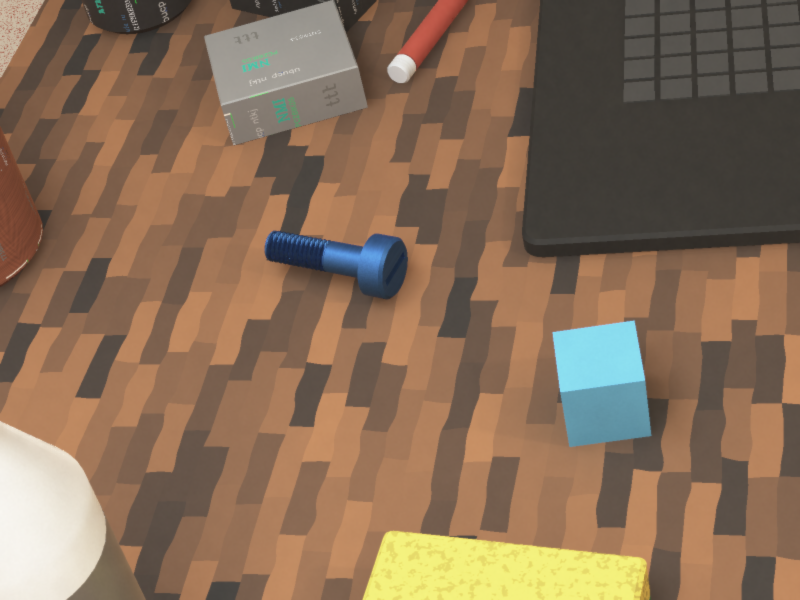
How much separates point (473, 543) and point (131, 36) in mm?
477

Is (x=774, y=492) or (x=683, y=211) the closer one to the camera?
(x=774, y=492)

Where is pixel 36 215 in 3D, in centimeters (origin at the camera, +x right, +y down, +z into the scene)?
(-19.1, -4.4, 88.1)

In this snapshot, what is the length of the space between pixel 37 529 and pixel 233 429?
0.224 meters

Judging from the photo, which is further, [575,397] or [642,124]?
[642,124]

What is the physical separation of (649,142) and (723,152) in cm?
3.8

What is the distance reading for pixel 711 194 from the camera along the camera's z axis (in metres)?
0.807

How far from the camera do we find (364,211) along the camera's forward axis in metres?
0.862

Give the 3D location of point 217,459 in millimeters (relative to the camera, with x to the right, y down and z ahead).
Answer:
(-82, 72, 757)

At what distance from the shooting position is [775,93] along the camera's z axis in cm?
85.2

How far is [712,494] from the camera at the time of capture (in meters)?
0.694

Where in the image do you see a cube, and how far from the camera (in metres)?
(602,383), 0.701 metres

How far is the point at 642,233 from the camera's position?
0.796 metres

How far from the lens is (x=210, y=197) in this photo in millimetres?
893

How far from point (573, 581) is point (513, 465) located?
0.093 meters

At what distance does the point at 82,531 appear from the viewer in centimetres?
56.2

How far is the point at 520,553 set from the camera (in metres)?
0.654

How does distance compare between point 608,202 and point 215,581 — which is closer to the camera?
point 215,581
